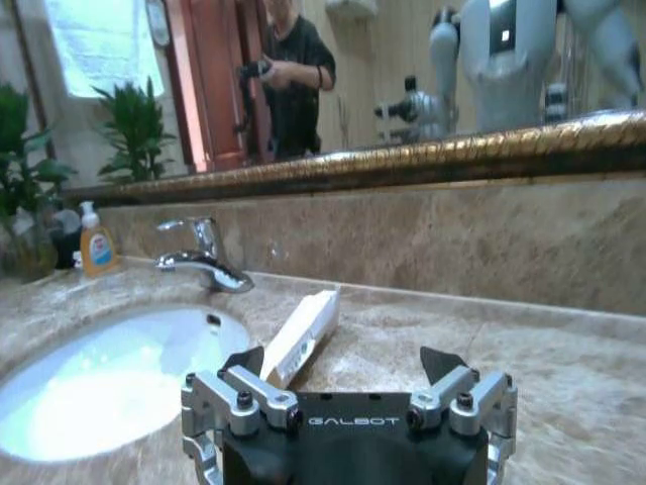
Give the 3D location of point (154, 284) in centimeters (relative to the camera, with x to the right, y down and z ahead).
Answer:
(-41.6, 6.5, 79.5)

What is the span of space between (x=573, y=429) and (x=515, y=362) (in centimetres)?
8.1

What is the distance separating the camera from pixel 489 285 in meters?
0.467

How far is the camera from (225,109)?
2349 mm

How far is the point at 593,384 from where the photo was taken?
0.318 meters

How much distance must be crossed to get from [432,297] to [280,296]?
0.272 metres

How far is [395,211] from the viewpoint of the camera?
0.524 meters

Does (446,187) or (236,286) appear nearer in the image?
(446,187)

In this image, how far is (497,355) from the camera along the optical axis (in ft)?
1.222

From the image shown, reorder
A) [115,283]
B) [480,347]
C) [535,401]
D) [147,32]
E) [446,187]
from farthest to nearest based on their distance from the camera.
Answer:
1. [147,32]
2. [115,283]
3. [446,187]
4. [480,347]
5. [535,401]

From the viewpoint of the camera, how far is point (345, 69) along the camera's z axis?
8.435 feet

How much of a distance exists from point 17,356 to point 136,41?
1212 mm

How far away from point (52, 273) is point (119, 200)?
275mm

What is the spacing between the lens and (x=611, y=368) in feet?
1.084

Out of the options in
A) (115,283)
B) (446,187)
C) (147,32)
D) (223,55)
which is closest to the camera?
(446,187)

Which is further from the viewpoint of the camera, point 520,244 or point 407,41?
point 407,41

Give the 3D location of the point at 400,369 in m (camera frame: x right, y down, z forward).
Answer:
(0.086, 0.104, 0.379)

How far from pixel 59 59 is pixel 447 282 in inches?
60.56

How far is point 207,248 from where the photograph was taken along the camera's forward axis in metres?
0.659

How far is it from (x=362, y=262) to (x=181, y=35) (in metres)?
2.355

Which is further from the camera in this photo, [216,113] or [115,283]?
[216,113]

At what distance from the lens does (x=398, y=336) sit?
435 mm

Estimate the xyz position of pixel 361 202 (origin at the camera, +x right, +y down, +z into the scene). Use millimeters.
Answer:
(61, -59, 554)
